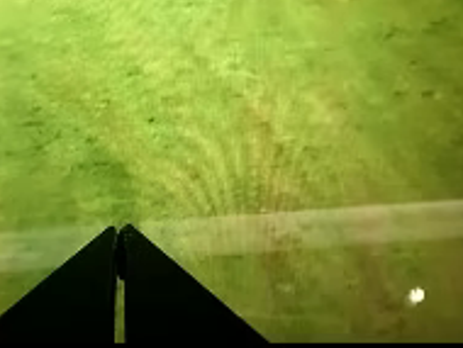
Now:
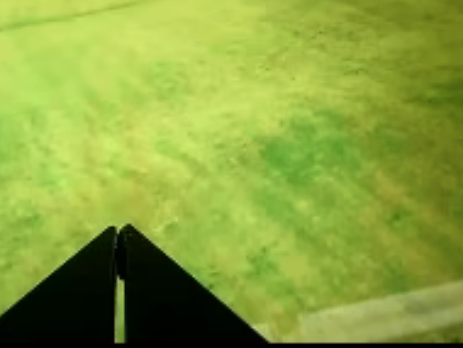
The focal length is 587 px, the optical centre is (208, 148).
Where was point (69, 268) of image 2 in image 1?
on the gripper
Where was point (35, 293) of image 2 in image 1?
on the gripper
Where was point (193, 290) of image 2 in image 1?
on the gripper
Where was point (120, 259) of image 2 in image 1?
on the gripper
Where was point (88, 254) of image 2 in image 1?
on the gripper
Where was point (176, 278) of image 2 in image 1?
on the gripper
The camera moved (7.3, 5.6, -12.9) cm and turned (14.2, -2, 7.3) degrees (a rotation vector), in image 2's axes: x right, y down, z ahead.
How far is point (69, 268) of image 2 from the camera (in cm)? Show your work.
Same point in image 1: it moves with the camera, so can't triangulate
Depth by eye ≈ 12.9 cm
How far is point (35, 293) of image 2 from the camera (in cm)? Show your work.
Same point in image 1: it moves with the camera, so can't triangulate
Depth by eye ≈ 11.6 cm
